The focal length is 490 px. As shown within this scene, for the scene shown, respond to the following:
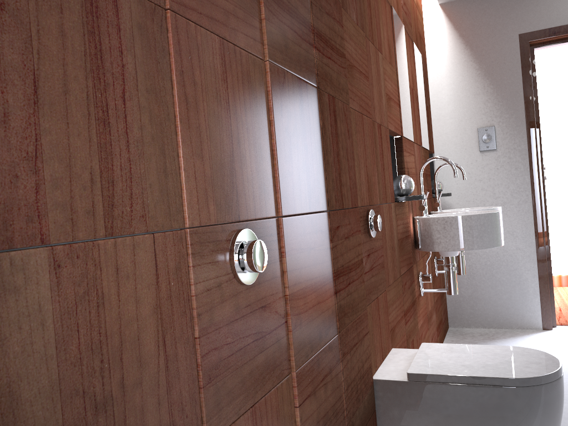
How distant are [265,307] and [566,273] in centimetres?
66

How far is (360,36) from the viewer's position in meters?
1.21

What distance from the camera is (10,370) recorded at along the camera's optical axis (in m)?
0.45

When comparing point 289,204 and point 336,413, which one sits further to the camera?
point 336,413

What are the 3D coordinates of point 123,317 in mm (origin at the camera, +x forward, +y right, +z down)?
(585, -191, 124)

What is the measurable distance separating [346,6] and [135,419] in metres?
1.05

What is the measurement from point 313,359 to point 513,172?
0.61 m

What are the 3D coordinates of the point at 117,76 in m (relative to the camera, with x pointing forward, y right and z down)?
(0.61, -0.21, -0.17)

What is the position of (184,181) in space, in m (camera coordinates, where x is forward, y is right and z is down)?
(0.71, -0.14, -0.05)

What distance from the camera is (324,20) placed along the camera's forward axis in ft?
4.10

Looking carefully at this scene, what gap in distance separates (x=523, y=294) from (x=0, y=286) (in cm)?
103

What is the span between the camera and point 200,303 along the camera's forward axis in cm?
73

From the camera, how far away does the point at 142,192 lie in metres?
0.63

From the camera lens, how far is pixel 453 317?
1.15 meters

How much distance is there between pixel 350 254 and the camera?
1.25m

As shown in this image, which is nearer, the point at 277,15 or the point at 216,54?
the point at 216,54

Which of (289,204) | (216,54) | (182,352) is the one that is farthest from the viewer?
(289,204)

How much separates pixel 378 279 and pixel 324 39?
2.05 ft

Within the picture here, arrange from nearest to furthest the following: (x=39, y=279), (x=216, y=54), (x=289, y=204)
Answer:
(x=39, y=279) < (x=216, y=54) < (x=289, y=204)

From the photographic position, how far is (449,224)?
3.77 ft

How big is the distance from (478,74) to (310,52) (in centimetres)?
40

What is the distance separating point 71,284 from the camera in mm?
519

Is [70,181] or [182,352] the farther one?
[182,352]
